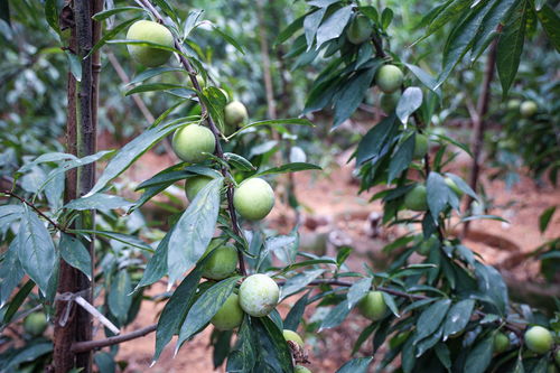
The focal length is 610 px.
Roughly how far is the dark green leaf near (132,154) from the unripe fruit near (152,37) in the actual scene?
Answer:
About 112 millimetres.
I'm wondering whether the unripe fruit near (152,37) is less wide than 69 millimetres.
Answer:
yes
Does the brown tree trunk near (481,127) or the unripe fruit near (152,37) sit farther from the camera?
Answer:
The brown tree trunk is deeper.
